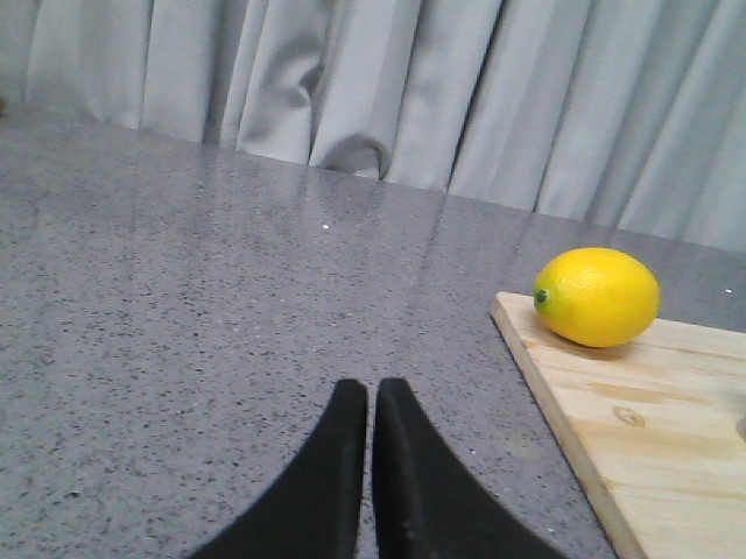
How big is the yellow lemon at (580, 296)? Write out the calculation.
Real span ≈ 7.9 cm
Edges: (534, 296), (659, 296)
Span in pixels = 659 - 534 = 125 px
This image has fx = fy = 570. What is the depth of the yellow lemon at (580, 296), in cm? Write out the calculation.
Depth = focal length · real span / span in pixels = 570 · 7.9 / 125 = 36.0 cm
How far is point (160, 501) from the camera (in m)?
0.222
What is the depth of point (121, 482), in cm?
22.5
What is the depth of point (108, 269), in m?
0.372
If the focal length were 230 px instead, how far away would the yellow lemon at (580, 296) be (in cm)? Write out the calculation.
Depth = focal length · real span / span in pixels = 230 · 7.9 / 125 = 14.5 cm
